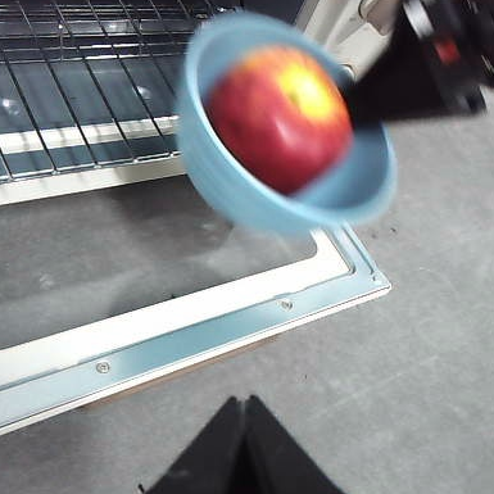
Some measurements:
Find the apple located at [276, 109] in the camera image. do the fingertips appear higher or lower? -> The fingertips are lower in the camera image.
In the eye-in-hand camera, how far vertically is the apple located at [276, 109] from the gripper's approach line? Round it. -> Should be 2 inches up.
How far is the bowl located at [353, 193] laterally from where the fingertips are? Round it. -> From here, 2 inches right.
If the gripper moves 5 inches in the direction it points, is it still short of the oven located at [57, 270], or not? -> Yep.
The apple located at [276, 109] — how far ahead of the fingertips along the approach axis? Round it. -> Roughly 8 inches ahead of the tips.
